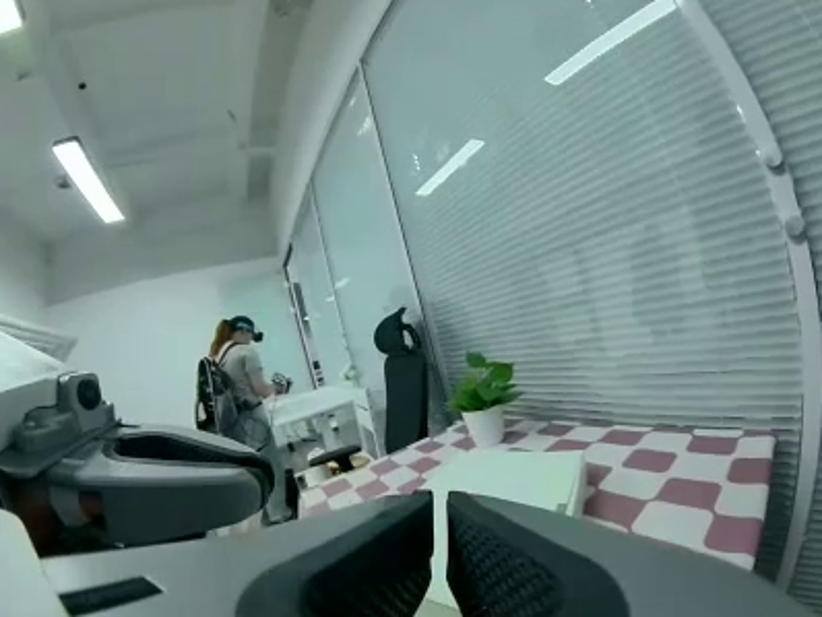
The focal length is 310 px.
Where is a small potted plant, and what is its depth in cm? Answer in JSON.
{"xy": [486, 391], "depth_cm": 73.2}
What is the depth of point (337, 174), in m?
1.691
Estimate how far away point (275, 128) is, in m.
2.669
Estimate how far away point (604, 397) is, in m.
0.672
